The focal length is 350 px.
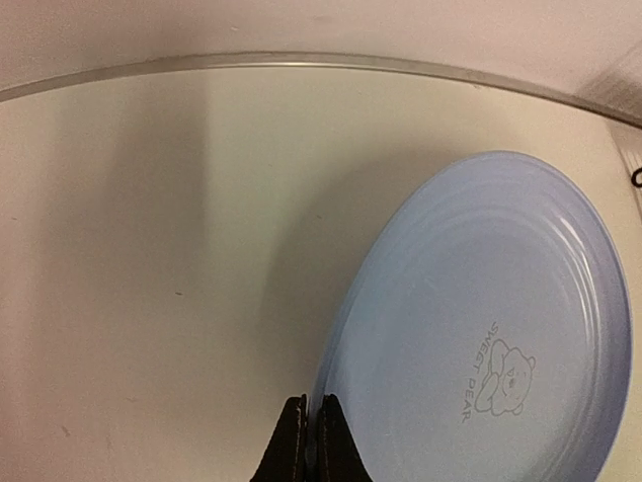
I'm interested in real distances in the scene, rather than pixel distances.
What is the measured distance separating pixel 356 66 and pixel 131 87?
0.416 feet

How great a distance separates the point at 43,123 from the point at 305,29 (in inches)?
6.23

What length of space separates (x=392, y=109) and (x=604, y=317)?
184 millimetres

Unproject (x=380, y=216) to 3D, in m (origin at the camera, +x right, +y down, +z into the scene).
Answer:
(0.027, -0.011, 0.156)

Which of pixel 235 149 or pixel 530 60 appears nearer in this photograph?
pixel 235 149

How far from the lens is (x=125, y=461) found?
0.11 m

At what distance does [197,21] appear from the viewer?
156 millimetres

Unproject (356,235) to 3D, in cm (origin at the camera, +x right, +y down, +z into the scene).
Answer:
(1.6, -0.2, 15.1)

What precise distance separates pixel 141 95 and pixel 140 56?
4.1 centimetres

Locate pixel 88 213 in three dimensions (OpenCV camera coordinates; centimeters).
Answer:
(-10.4, -1.2, 13.0)

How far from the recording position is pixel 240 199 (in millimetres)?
145

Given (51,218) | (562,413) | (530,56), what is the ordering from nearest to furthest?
1. (51,218)
2. (562,413)
3. (530,56)

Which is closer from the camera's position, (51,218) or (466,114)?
(51,218)

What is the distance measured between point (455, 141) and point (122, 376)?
200 mm

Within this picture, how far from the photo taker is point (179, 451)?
11.4 cm

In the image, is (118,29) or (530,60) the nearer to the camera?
(118,29)

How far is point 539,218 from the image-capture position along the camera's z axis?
16.4 centimetres

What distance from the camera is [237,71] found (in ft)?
0.53

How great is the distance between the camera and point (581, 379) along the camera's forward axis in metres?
0.16

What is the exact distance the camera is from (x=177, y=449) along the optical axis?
0.11m

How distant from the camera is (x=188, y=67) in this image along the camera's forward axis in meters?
0.16

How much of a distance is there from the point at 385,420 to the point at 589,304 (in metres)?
0.15

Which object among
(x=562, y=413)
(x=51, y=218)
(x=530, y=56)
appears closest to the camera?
(x=51, y=218)
